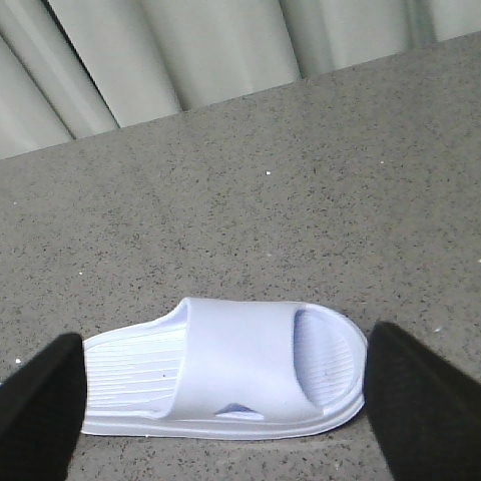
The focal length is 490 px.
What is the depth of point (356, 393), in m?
0.314
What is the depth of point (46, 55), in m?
0.638
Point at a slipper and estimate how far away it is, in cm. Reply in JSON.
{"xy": [217, 370], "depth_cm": 32.1}
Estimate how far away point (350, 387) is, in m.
0.319
